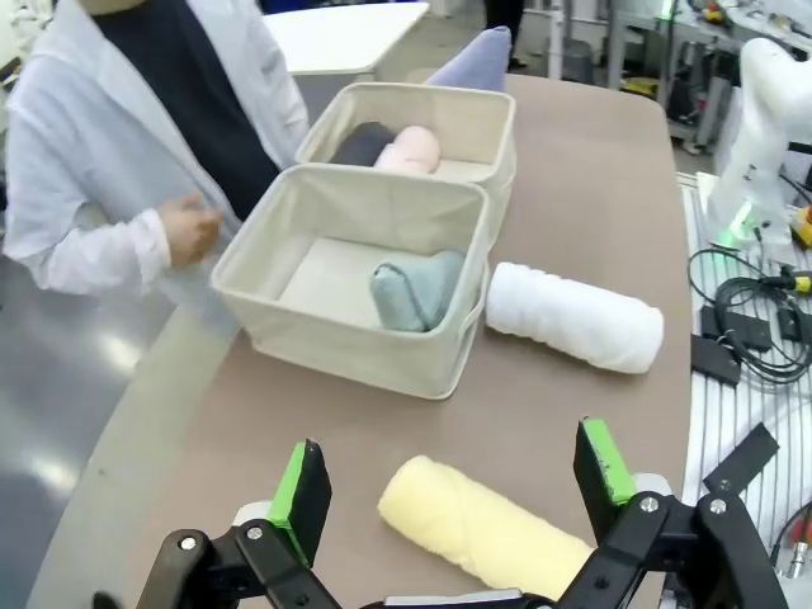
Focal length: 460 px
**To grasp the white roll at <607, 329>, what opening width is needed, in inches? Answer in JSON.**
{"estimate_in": 3.2}

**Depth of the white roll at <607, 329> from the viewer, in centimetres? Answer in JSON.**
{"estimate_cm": 47.3}

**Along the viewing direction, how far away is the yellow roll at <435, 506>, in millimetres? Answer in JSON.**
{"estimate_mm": 389}

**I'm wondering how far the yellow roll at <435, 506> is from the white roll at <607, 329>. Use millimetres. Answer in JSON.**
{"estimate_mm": 263}

